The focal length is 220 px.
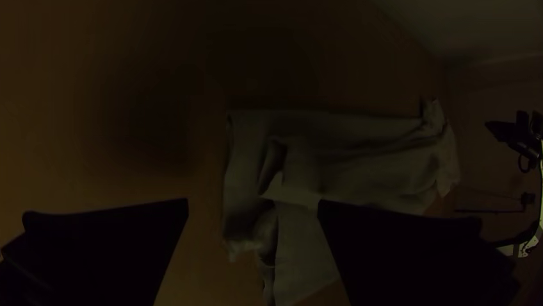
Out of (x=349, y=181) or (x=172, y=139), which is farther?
(x=349, y=181)

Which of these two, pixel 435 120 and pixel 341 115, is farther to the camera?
pixel 435 120

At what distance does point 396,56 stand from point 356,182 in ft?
0.942

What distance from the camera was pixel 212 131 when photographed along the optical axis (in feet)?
0.490

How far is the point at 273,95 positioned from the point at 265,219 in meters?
0.099

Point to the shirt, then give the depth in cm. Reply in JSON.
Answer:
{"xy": [370, 164], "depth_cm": 23.8}

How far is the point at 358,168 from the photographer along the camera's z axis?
224 mm

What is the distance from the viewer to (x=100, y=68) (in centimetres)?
10.6

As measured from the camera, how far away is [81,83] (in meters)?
0.098

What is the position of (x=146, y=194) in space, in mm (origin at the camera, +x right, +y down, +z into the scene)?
(-78, 27, 123)

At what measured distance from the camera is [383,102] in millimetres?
283

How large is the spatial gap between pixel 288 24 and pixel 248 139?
0.129 metres

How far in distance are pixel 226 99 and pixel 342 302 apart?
0.883 feet

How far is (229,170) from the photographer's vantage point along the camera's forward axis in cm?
15.0

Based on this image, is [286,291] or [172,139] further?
[286,291]

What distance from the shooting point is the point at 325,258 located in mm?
190

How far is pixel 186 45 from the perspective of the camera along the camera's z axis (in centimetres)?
14.0

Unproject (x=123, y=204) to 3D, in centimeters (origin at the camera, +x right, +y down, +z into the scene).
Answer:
(-9.2, 3.3, 11.4)
